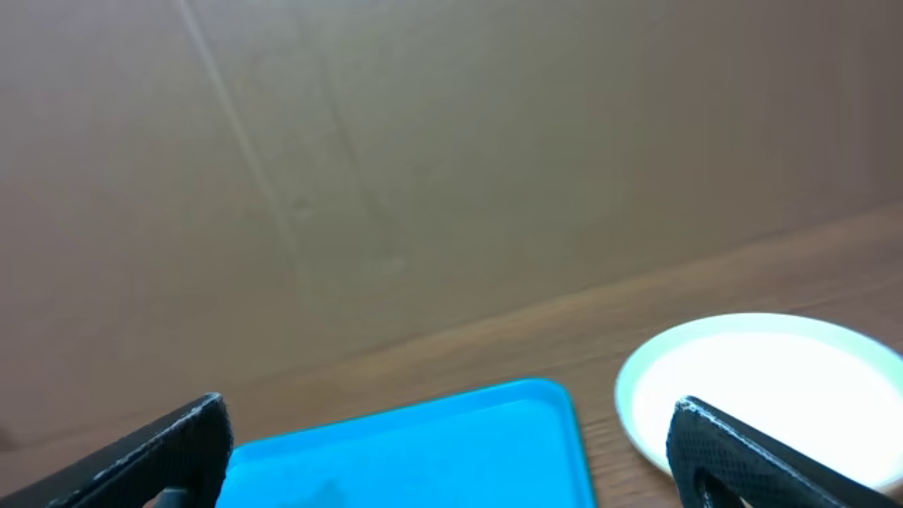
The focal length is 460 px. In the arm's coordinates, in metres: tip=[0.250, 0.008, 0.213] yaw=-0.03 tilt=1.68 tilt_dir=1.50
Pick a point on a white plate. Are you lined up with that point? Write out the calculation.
White plate: pixel (788, 371)
Going straight down, the gripper lands: below the image
Error right in the image ≈ 0.203 m
Error up in the image ≈ 0.234 m
Image right, in the arm's axes = (cos(yaw), sin(yaw)) = (cos(-0.03), sin(-0.03)) = (1.000, -0.030)
Image up, in the arm's axes = (-sin(yaw), cos(yaw)) = (0.030, 1.000)
Move = error right × image right + error up × image up = 0.203 × (1.000, -0.030) + 0.234 × (0.030, 1.000) = (0.210, 0.228) m
Goal = tip + move = (0.250, 0.008) + (0.210, 0.228) = (0.460, 0.236) m
Distance to move = √(0.210² + 0.228²) = 0.310 m
Lined up (within 0.02 m)? 0.310 ≥ 0.02, so no
